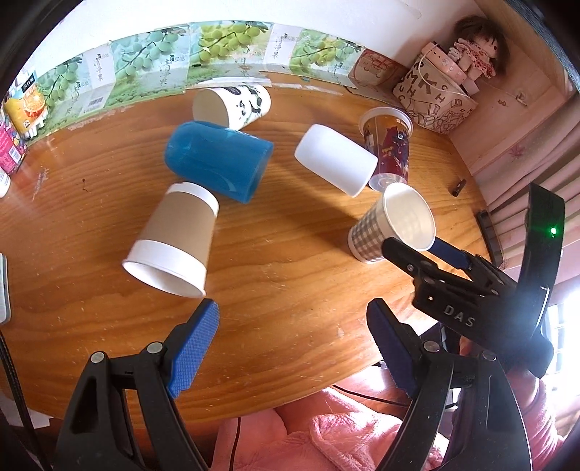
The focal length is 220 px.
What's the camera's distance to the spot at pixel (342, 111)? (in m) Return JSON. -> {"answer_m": 0.353}
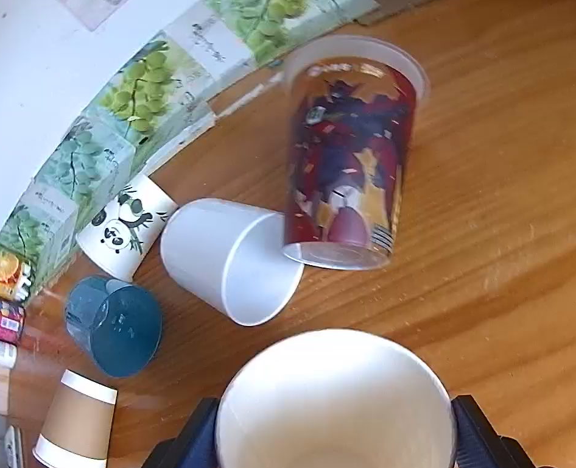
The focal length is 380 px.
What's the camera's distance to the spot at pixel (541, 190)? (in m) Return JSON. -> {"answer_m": 0.170}
